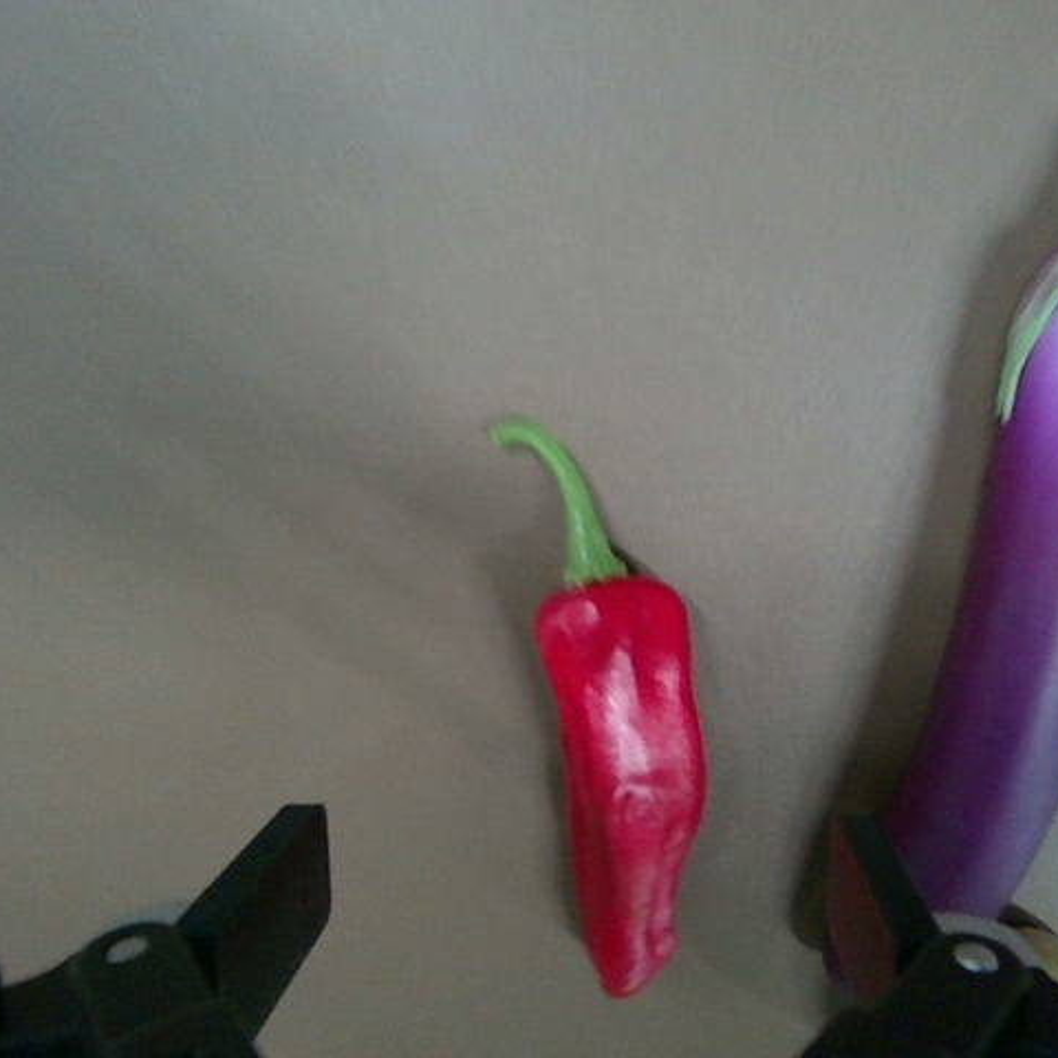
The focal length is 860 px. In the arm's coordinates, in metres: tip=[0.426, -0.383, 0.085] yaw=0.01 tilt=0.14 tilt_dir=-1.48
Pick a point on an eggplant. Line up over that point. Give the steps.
Eggplant: pixel (1037, 640)
Spot straight below the gripper: (592, 724)
Error right in the picture: about 0.116 m
Error up in the picture: about 0.020 m
Picture right, in the arm's axes = (cos(yaw), sin(yaw)) = (cos(0.01), sin(0.01)) = (1.000, 0.010)
Picture up, in the arm's axes = (-sin(yaw), cos(yaw)) = (-0.010, 1.000)
Move = error right * picture right + error up * picture up = 0.116 * (1.000, 0.010) + 0.020 * (-0.010, 1.000) = (0.116, 0.021) m
Target = tip + move = (0.426, -0.383) + (0.116, 0.021) = (0.542, -0.362) m
Length of the move = sqrt(0.116^2 + 0.021^2) = 0.118 m
Lined up already (within 0.02 m)? 0.118 >= 0.02, so no
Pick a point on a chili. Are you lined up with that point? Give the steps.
Chili: pixel (627, 774)
Spot straight below the gripper: (592, 724)
Error right in the picture: about 0.009 m
Error up in the picture: about -0.015 m
Picture right, in the arm's axes = (cos(yaw), sin(yaw)) = (cos(0.01), sin(0.01)) = (1.000, 0.010)
Picture up, in the arm's axes = (-sin(yaw), cos(yaw)) = (-0.010, 1.000)
Move = error right * picture right + error up * picture up = 0.009 * (1.000, 0.010) + (-0.015) * (-0.010, 1.000) = (0.009, -0.015) m
Target = tip + move = (0.426, -0.383) + (0.009, -0.015) = (0.435, -0.398) m
Length of the move = sqrt(0.009^2 + (-0.015)^2) = 0.017 m
Lined up (within 0.02 m)? 0.017 < 0.02, so yes
